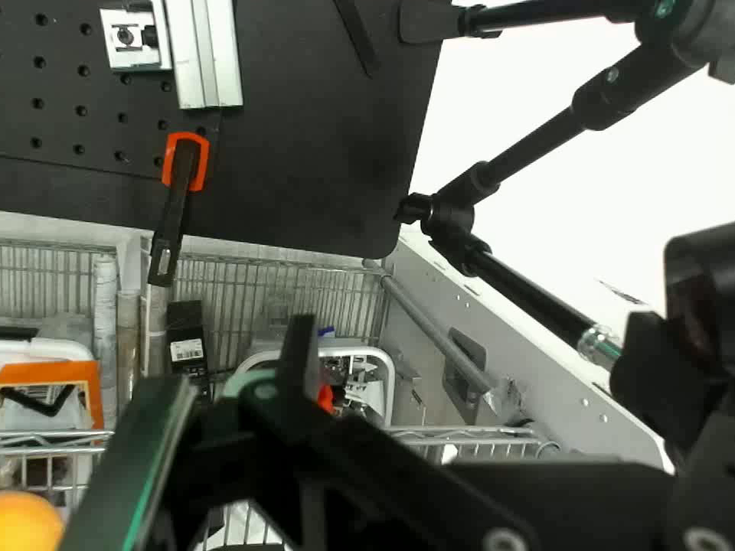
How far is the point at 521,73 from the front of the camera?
45.39 inches

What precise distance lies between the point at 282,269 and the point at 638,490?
3.461 ft

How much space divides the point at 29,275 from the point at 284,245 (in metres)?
0.785

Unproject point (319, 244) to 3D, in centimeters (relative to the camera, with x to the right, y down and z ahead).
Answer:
(-3.8, -2.5, 44.4)

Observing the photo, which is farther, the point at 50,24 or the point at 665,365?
the point at 50,24

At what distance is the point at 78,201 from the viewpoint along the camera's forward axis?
38.8 cm

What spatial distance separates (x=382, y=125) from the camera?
425 mm

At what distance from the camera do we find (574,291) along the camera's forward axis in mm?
1014

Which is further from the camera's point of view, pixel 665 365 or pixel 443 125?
pixel 443 125

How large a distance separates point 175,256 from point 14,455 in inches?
9.38

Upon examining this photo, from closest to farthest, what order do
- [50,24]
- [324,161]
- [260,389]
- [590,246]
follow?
[260,389]
[50,24]
[324,161]
[590,246]

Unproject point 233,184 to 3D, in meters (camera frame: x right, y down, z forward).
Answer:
(-0.098, -0.067, 0.410)

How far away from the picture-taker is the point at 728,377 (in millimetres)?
127

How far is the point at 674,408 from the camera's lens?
0.444 ft

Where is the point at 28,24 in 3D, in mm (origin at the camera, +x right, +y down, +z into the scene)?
(-207, -154, 346)

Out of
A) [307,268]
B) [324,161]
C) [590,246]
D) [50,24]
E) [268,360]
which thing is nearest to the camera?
[50,24]

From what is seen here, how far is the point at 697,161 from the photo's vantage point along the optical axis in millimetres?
1437

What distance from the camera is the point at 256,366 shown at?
1.009m

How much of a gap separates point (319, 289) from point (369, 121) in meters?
0.763

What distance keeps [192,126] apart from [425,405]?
741 millimetres

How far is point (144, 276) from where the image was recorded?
101.4 centimetres

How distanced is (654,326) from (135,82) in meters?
0.347

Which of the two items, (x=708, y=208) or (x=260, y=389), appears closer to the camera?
(x=260, y=389)
